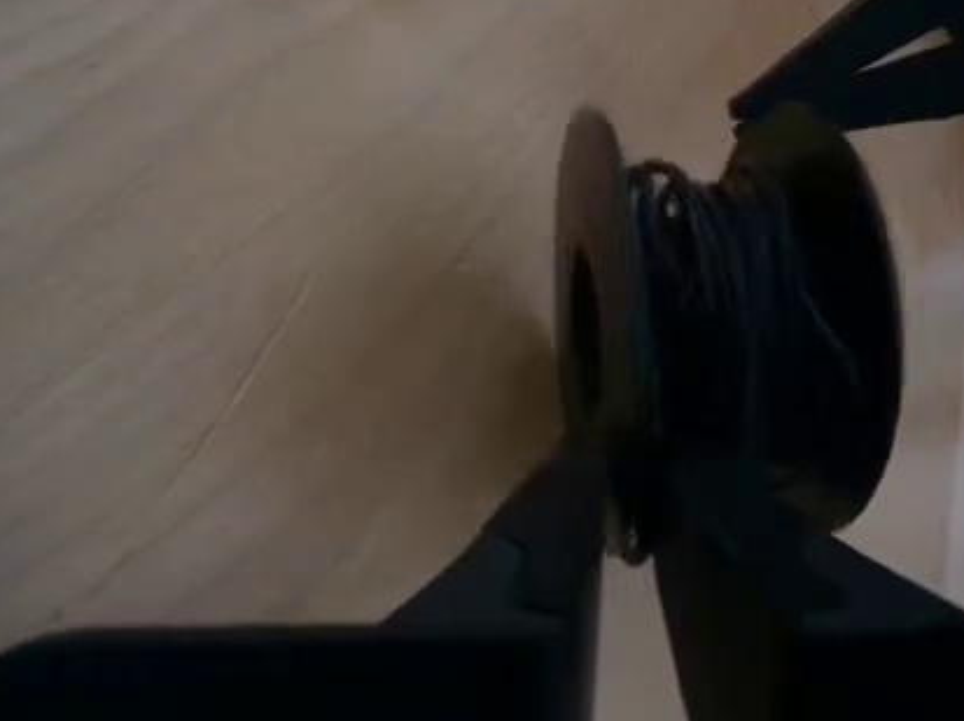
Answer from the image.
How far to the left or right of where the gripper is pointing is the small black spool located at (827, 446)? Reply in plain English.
To be in line with the small black spool located at (827, 446), the fingertips should slide 2.7 cm to the right.
